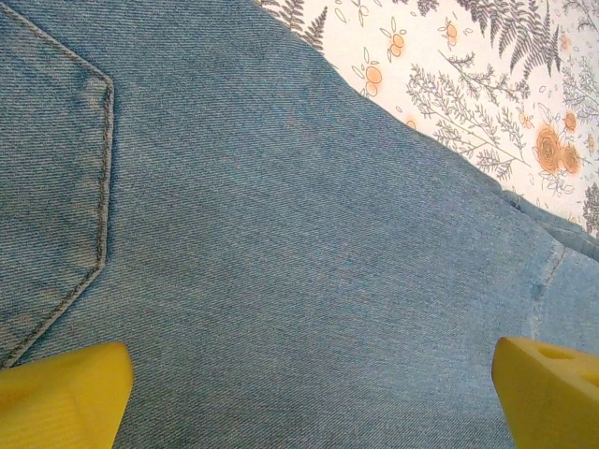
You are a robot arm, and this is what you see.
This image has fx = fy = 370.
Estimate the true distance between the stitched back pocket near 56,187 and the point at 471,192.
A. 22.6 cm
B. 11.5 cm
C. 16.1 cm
A. 22.6 cm

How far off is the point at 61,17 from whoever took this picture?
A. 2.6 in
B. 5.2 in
B. 5.2 in

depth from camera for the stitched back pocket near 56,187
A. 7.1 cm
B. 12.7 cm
B. 12.7 cm

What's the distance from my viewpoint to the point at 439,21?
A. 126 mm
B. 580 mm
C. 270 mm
C. 270 mm

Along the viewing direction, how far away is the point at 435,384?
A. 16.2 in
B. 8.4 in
B. 8.4 in

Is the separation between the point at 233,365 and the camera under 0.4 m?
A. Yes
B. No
A. Yes

